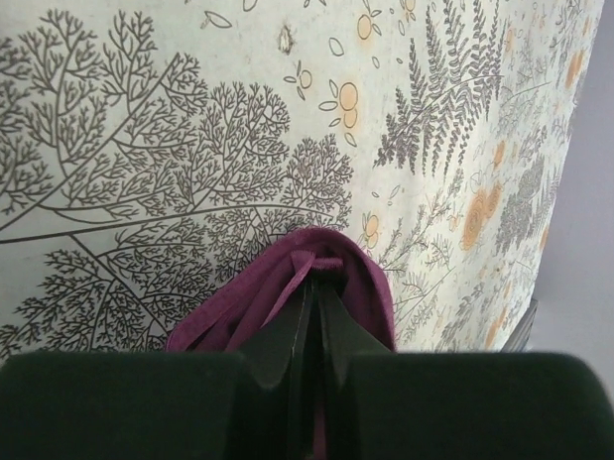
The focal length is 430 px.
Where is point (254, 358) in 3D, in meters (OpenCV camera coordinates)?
(-0.010, 0.024, 0.081)

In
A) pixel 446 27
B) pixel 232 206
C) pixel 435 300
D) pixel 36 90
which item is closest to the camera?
pixel 36 90

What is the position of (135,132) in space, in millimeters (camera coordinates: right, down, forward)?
(-37, -21, 93)

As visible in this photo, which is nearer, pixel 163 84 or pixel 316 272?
pixel 163 84

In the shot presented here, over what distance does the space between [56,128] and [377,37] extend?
0.377ft

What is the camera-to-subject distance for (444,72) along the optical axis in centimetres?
20.6

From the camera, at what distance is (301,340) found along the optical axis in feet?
0.299

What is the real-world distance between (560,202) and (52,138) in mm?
728

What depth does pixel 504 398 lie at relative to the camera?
0.103 ft

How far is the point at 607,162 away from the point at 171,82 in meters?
0.691

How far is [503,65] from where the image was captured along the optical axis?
274 millimetres

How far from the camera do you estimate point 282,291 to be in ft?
0.418

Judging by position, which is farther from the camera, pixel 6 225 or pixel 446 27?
pixel 446 27

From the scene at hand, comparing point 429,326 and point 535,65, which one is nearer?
point 429,326

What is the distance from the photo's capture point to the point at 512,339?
0.602m

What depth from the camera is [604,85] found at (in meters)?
0.576

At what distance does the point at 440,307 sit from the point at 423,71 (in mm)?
171

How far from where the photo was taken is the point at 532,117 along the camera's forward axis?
0.370 meters

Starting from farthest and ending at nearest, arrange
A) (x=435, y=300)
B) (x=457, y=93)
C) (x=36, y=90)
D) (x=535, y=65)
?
1. (x=535, y=65)
2. (x=435, y=300)
3. (x=457, y=93)
4. (x=36, y=90)

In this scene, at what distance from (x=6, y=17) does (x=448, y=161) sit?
0.212 m

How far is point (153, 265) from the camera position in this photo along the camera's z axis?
0.105 m

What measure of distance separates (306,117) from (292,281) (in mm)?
51

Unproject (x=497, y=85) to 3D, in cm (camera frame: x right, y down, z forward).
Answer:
(12.5, -9.4, 27.4)
